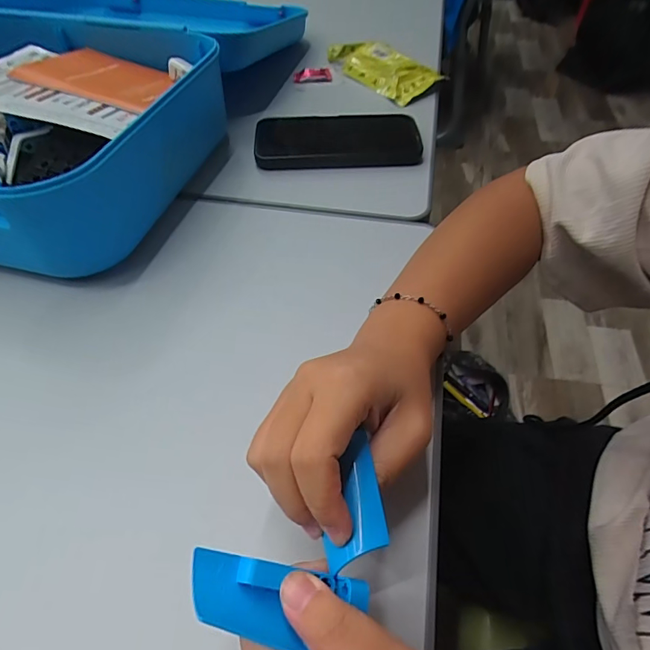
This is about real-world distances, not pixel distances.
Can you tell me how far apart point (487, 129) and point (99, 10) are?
129.2cm

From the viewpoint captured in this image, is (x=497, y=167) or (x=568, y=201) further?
(x=497, y=167)

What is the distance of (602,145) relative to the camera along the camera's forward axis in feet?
1.044

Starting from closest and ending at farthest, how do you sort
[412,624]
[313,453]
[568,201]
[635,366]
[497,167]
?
1. [313,453]
2. [412,624]
3. [568,201]
4. [635,366]
5. [497,167]

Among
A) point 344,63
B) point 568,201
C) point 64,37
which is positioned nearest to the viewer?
point 568,201

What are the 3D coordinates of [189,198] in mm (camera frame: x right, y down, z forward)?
(-131, -122, 427)

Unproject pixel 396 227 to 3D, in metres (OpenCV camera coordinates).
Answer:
(0.065, -0.088, 0.402)

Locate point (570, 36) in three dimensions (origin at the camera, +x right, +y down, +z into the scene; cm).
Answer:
(100.3, -118.1, 181.5)

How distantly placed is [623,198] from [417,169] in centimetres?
21.6

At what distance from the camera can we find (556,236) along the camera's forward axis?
323mm

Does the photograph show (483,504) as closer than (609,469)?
No

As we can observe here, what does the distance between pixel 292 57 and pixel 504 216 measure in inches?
17.13

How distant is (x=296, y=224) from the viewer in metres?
0.415

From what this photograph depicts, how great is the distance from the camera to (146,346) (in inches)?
19.10

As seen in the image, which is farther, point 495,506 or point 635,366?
point 635,366

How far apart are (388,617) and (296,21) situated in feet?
2.187

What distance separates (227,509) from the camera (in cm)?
56.3

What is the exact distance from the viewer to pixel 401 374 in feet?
0.720

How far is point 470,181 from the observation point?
1.407m

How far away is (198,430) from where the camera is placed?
0.537m

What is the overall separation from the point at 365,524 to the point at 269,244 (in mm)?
302

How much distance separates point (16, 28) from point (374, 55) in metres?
0.410

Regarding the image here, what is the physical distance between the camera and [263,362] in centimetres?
52.0
